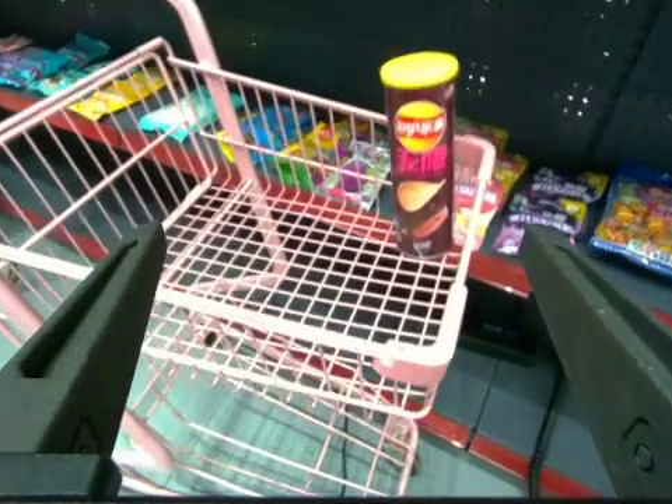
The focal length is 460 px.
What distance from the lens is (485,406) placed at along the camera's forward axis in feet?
3.066

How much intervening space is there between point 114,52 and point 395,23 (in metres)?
0.817

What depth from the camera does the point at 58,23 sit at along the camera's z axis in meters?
1.259

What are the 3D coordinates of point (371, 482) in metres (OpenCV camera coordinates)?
(0.071, 0.456, 0.896)

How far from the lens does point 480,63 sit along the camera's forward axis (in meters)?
0.810

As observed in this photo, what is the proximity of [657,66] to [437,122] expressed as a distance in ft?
1.622

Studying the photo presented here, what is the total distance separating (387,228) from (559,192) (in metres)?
0.294

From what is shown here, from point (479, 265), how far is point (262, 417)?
59.0cm

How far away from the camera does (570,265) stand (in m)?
0.111

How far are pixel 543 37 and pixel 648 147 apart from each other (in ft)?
0.823

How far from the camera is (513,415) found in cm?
92.3

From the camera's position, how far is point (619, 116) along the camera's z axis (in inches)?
30.03

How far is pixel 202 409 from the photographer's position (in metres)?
0.994

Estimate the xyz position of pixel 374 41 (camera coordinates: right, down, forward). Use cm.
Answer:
(7.3, -39.9, 87.2)

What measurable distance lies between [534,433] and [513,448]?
0.055 metres

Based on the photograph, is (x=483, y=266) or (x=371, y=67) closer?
(x=483, y=266)

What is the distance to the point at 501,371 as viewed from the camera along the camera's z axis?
0.984m

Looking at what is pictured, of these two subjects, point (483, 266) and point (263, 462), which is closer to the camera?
point (483, 266)

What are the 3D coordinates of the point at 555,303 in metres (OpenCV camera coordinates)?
(0.053, 0.012, 0.112)

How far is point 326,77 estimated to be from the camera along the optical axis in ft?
3.166
